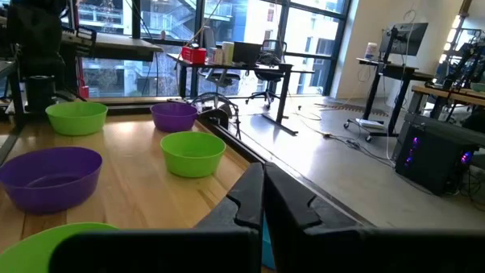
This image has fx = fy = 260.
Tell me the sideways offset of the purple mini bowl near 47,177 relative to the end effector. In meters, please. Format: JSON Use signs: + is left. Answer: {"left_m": 0.300}
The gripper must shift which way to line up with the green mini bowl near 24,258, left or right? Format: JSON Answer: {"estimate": "left"}
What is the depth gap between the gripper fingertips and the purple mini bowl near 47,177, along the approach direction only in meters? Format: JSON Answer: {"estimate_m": 0.241}
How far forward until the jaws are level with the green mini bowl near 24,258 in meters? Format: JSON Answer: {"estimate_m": 0.076}
